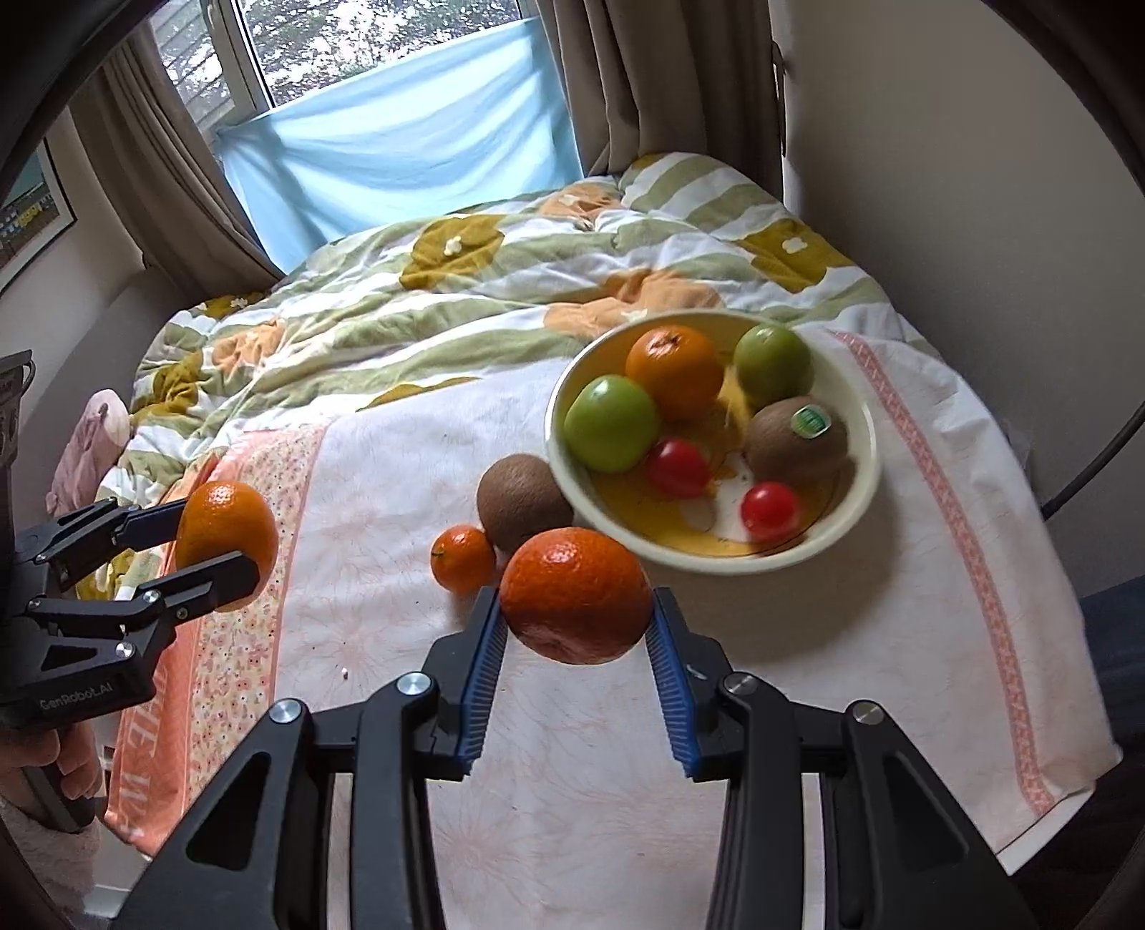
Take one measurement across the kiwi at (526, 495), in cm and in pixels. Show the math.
Real size ≈ 4.5 cm
Endpoints: (480, 519), (555, 481)
Size in pixels = √((555 - 480)² + (519 - 481)²) = 84 px
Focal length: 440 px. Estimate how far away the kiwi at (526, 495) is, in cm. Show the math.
Depth = focal length · real size / size in pixels = 440 · 4.5 / 84 = 23.6 cm
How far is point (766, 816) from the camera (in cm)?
4.4
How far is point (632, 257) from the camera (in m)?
0.70
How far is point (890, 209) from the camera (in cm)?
62.0
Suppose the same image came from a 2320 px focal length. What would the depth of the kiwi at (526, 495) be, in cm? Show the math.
Depth = focal length · real size / size in pixels = 2320 · 4.5 / 84 = 124.3 cm
